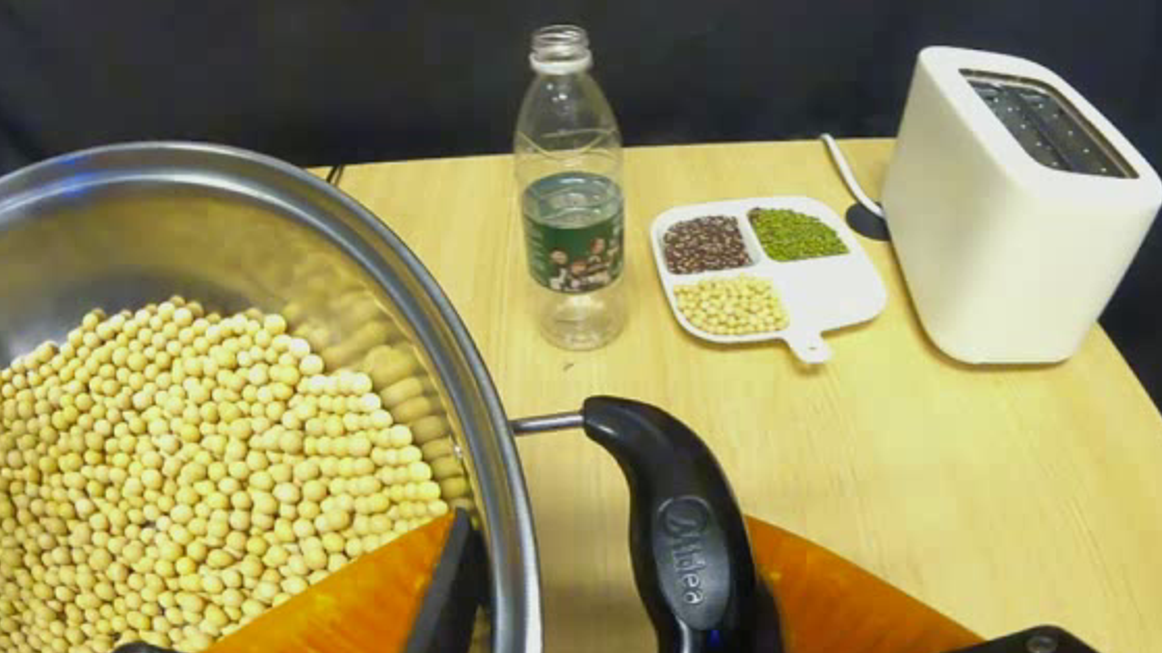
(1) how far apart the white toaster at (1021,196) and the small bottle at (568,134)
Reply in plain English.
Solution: About 25.2 cm.
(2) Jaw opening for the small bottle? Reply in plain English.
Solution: I'd say 5.4 cm.
